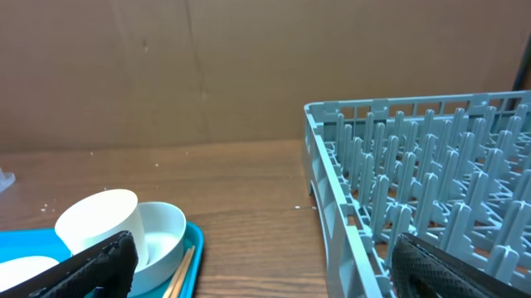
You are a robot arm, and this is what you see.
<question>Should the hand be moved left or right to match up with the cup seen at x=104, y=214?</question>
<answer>Left.</answer>
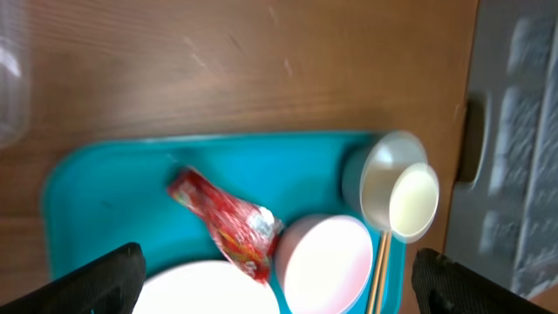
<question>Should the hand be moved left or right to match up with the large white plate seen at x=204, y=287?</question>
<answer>Left.</answer>
